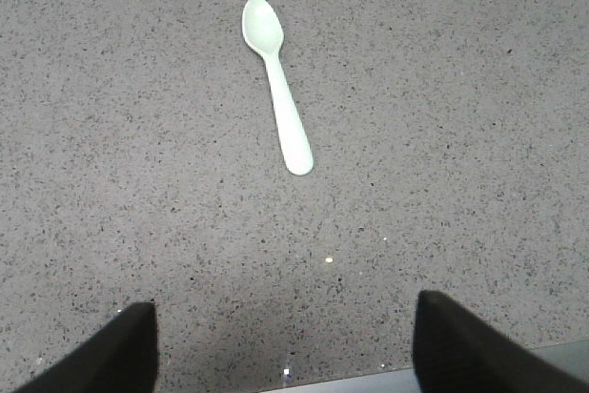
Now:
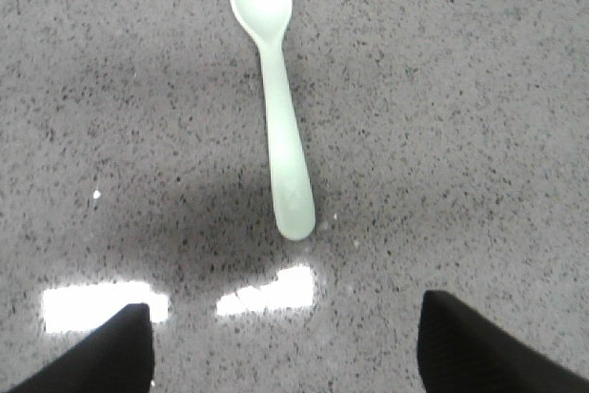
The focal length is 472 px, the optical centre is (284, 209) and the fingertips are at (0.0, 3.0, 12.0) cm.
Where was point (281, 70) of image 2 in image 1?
[280, 73]
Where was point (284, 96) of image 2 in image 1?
[284, 88]
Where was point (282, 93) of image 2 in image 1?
[282, 87]
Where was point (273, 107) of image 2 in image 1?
[276, 91]
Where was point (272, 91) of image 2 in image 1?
[275, 85]
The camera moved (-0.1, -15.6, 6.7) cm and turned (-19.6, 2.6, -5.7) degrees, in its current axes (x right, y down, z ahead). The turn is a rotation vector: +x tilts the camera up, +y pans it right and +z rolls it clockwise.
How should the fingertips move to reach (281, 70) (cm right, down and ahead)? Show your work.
Match in image 1: (280, 73)
Lens distortion: small
Without the rotation = (280, 73) rotated by (19.6, -2.6, 5.7) degrees = (281, -131)
Parallax in y = -131 - 70 = -201 px
Pixels from centre = -131 - 209 = -340 px
Depth = (focal length * move down - pixels from centre * move ahead) / parallax = (472 * (-15.6) - (-340) * 6.7) / (-201) = (-7363.2 - (-2278)) / (-201) = -5085.2 / (-201) = 25.3 cm
Right of the camera = (x - centre x) * depth / focal length = (281 - 284) * 25.3 / 472 = -0.2 cm
Down from the camera = (y - centre y) * depth / focal length = (70 - 209) * 25.3 / 472 = -7.5 cm
From the fingertips = (right, down, depth) - fingertips = (-0.2, -7.5, 25.3) - (0.0, 3.0, 12.0) = (-0.2, -10.5, 13.3) cm
Between the fingers? no
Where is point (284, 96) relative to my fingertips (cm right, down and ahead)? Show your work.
Match in image 1: (284, 88)
Lens distortion: small
Without the rotation = (284, 88) rotated by (19.6, -2.6, 5.7) degrees = (284, -109)
Parallax in y = -109 - 96 = -205 px
Pixels from centre = -109 - 209 = -318 px
Depth = (focal length * move down - pixels from centre * move ahead) / parallax = (472 * (-15.6) - (-318) * 6.7) / (-205) = (-7363.2 - (-2130.6)) / (-205) = -5232.6 / (-205) = 25.5 cm
Right of the camera = (x - centre x) * depth / focal length = (284 - 284) * 25.5 / 472 = 0.0 cm
Down from the camera = (y - centre y) * depth / focal length = (96 - 209) * 25.5 / 472 = -6.1 cm
From the fingertips = (right, down, depth) - fingertips = (0.0, -6.1, 25.5) - (0.0, 3.0, 12.0) = (0.0, -9.1, 13.5) cm
Between the fingers? no
